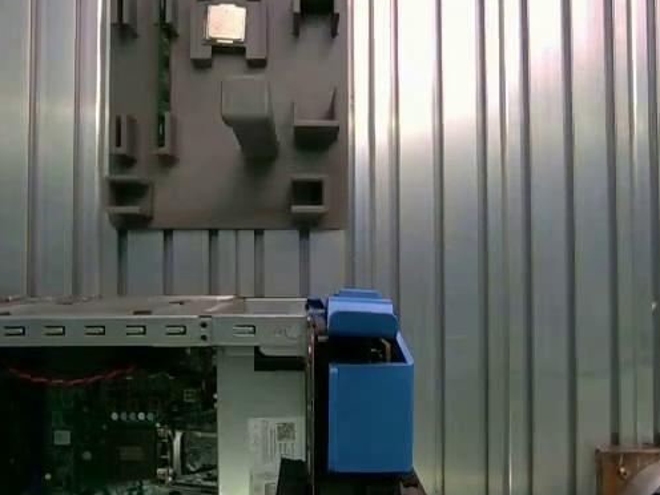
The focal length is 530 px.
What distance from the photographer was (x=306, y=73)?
460mm

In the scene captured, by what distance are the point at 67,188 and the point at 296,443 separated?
1.005 feet

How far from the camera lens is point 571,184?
1.558ft

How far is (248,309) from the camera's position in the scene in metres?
0.411

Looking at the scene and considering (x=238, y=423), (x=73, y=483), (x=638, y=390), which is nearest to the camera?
(x=238, y=423)

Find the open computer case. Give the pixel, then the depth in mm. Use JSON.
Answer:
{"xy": [93, 329], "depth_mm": 282}

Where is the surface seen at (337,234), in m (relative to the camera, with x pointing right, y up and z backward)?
(0.006, 0.011, -0.461)

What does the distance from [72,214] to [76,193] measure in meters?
0.019

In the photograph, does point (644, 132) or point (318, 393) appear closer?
point (318, 393)

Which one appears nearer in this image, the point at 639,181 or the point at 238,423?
the point at 238,423

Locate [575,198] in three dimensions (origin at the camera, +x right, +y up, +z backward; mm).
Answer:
(220, 43, -475)

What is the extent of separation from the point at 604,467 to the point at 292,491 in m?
0.434

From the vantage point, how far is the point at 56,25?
45.7 centimetres

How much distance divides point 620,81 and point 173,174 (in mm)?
409

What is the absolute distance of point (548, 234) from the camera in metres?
0.472

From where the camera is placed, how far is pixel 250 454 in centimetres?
29.8

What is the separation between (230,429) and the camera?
11.76 inches

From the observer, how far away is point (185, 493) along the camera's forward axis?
0.431 metres
